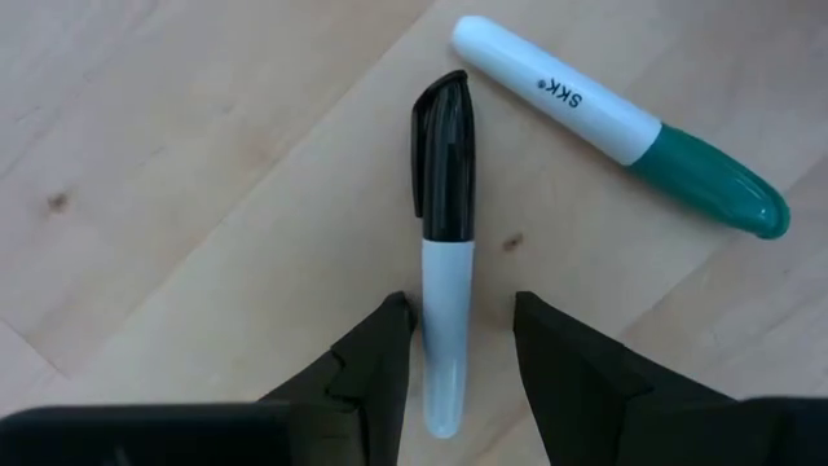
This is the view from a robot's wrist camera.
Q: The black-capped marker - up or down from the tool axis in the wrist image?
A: In the camera picture, the vertical way to aim at the black-capped marker is up.
